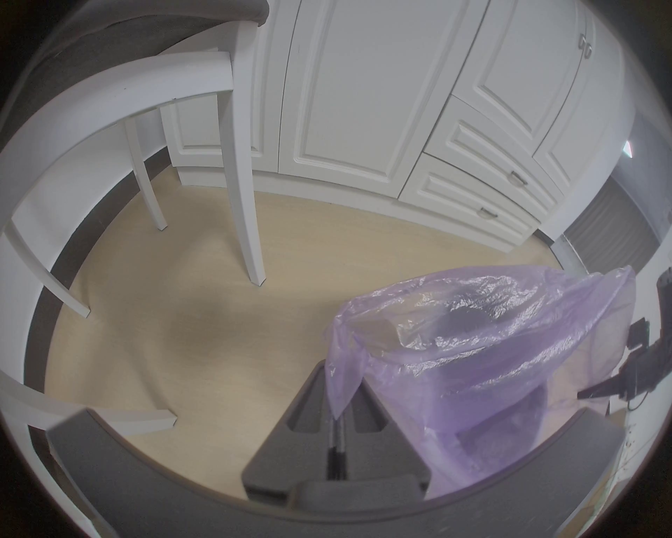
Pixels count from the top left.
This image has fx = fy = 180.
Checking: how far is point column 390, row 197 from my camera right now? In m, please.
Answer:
Approx. 0.582 meters.
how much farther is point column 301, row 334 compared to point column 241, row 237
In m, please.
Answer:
Approx. 0.070 meters.
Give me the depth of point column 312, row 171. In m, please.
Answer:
Approx. 0.510 meters.
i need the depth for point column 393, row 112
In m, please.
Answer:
Approx. 0.360 meters.
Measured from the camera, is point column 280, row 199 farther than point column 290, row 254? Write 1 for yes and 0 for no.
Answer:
1
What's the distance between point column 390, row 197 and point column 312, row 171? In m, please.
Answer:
Approx. 0.271 meters.
